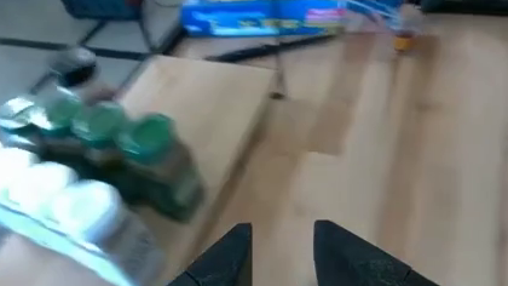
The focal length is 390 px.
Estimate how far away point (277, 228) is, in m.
0.416
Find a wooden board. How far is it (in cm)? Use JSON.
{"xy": [209, 95], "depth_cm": 50.3}
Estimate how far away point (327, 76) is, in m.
0.559
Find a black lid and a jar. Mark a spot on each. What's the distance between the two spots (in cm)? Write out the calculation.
Black lid: at (73, 64), depth ≈ 39.2 cm
Jar: at (159, 158), depth ≈ 31.5 cm
Gap across the image ≈ 14.1 cm
Depth gap = 39.2 − 31.5 = 7.7 cm
Total distance = √(gap across the image² + depth gap²) = √(14.1² + 7.7²) = 16.1 cm
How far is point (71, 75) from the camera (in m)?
0.389
